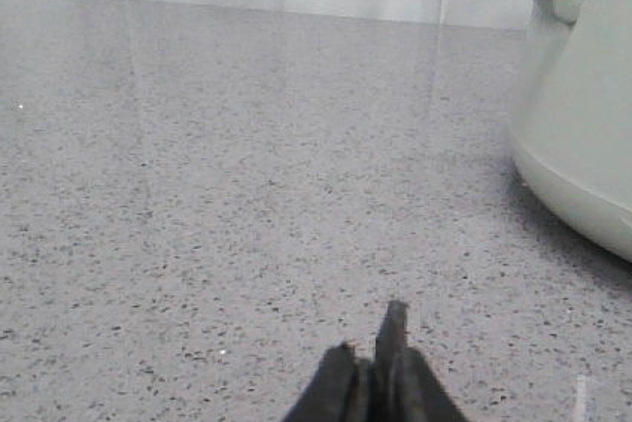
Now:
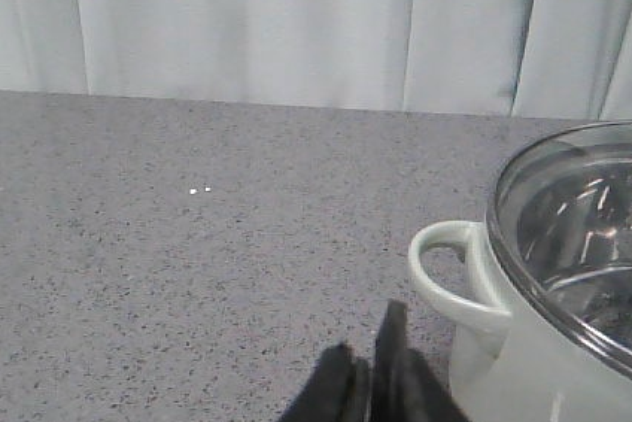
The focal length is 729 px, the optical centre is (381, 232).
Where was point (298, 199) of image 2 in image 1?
[336, 64]
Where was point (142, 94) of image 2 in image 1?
[177, 1]
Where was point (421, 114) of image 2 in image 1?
[458, 25]
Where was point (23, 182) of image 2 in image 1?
[55, 42]
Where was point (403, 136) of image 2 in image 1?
[441, 35]
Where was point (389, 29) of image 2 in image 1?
out of view
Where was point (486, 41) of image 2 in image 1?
out of view
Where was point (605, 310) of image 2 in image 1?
out of view
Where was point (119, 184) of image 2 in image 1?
[153, 48]
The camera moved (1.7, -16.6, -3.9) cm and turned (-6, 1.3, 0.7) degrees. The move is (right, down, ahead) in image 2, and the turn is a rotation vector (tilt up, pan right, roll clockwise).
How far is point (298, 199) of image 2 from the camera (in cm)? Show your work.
In image 1: (336, 64)
Lens distortion: small
Corrected for the turn = (336, 64) rotated by (6, -1.3, -0.7) degrees = (315, -18)
Disparity in y = -18 - 199 = -217 px
Pixels from centre = -18 - 232 = -250 px
Depth = (focal length * move down - pixels from centre * move ahead) / disparity = (729 * (-16.6) - (-250) * (-3.9)) / (-217) = (-12101.4 - 975) / (-217) = -13076.4 / (-217) = 60.3 cm
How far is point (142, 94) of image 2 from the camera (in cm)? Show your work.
In image 1: (177, 1)
Lens distortion: small
Corrected for the turn = (177, 1) rotated by (6, -1.3, -0.7) degrees = (147, -85)
Disparity in y = -85 - 94 = -179 px
Pixels from centre = -85 - 232 = -317 px
Depth = (focal length * move down - pixels from centre * move ahead) / disparity = (729 * (-16.6) - (-317) * (-3.9)) / (-179) = (-12101.4 - 1236.3) / (-179) = -13337.7 / (-179) = 74.5 cm
